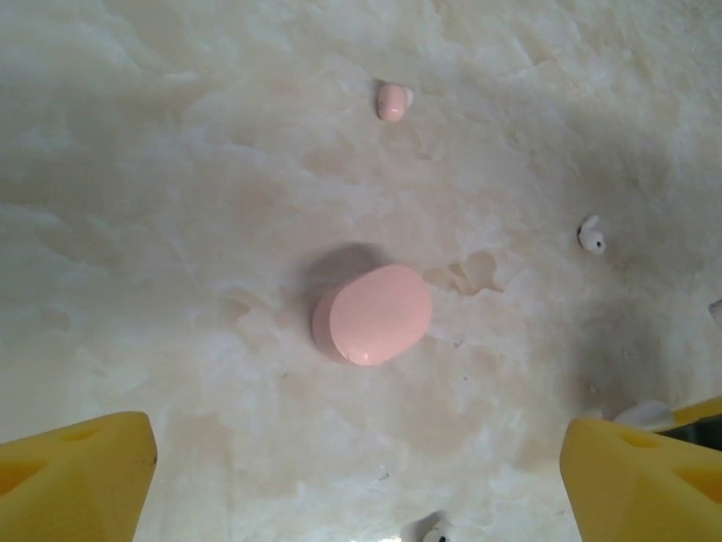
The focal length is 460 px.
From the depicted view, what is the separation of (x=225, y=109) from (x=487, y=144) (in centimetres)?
17.4

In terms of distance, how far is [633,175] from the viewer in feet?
1.30

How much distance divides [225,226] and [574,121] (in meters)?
0.30

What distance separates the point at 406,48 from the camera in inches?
11.05

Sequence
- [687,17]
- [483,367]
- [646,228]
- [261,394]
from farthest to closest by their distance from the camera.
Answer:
1. [687,17]
2. [646,228]
3. [483,367]
4. [261,394]

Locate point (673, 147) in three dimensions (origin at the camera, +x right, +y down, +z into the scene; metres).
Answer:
(0.307, -0.121, 0.447)

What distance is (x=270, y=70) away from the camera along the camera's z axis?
229 millimetres

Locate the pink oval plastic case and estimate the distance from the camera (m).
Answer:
[373, 316], 0.208 m

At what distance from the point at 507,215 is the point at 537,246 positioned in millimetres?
33

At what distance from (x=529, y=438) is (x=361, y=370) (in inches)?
5.03

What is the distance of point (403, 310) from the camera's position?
8.56 inches

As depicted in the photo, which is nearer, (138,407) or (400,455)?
(138,407)

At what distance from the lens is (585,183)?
35.7 centimetres

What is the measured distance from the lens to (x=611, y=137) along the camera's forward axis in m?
0.39

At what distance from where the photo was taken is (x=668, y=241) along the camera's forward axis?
409mm

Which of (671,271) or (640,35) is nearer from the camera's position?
(671,271)

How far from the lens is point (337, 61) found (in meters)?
0.25

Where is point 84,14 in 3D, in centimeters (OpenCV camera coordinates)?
(-11.6, -10.8, 18.8)
